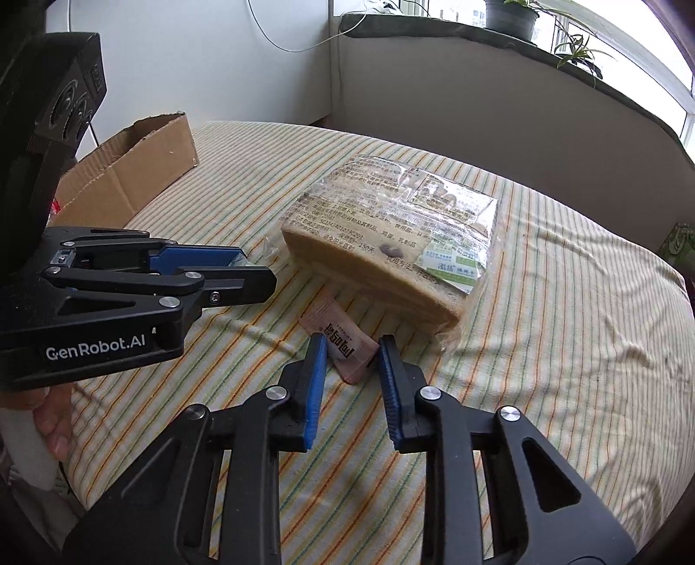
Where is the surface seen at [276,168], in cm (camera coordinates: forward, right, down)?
(22.4, -6.6, -9.6)

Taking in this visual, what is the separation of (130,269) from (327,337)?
0.357 feet

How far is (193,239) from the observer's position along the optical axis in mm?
171

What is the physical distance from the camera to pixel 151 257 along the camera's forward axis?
0.109 meters

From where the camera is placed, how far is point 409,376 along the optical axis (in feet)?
0.288

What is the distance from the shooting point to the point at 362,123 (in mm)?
666

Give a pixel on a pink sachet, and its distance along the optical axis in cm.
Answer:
[343, 341], 12.1 cm

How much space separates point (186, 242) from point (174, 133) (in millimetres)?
131

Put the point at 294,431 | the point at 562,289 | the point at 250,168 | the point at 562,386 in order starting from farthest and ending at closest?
the point at 250,168 > the point at 562,289 > the point at 562,386 > the point at 294,431

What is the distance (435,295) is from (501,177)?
0.650 ft

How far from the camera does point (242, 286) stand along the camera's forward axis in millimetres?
115

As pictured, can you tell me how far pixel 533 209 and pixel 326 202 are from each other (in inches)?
7.40

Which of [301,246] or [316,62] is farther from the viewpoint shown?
[316,62]

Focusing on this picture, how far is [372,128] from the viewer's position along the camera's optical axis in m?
0.663

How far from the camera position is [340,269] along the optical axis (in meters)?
0.129

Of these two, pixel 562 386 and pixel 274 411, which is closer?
pixel 274 411

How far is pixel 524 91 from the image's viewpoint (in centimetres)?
38.4

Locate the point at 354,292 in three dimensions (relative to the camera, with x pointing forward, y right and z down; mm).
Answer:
(138, 3, 9)
